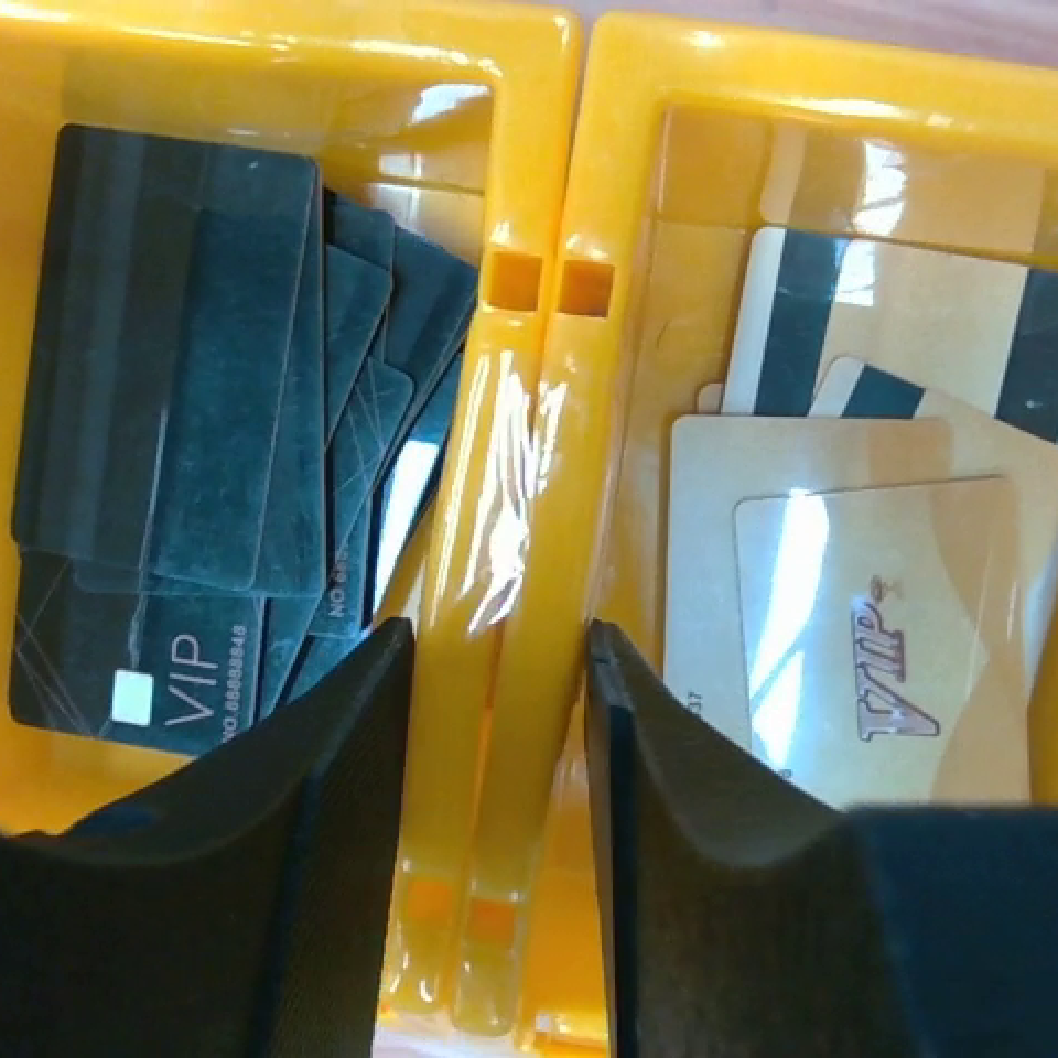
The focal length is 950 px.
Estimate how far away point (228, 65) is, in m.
0.14
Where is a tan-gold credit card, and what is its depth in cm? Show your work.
Position in the image: (876, 567)
Opposite edges: (744, 651), (1019, 639)
Apparent size = √((1019 - 744)² + (651 - 639)²) = 275 px
Physical size ≈ 5.5 cm
Depth = focal length × physical size / apparent size = 950 × 5.5 / 275 = 19.0 cm
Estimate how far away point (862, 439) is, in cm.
18.3
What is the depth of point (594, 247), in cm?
12.8
